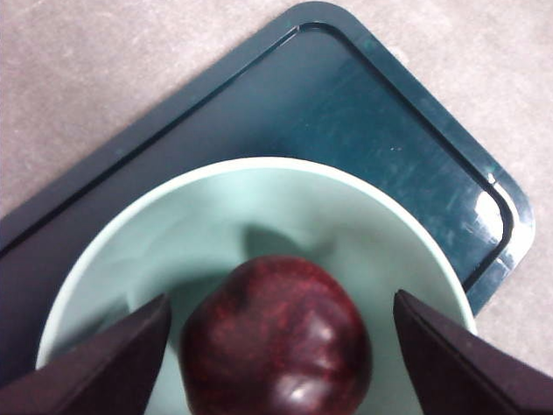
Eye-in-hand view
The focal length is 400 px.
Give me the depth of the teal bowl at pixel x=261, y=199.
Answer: 0.142 m
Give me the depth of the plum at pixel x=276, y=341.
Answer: 0.106 m
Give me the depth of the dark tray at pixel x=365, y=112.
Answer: 0.195 m
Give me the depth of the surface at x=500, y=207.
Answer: 0.191 m
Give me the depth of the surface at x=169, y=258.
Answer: 0.146 m
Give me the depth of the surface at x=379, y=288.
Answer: 0.145 m
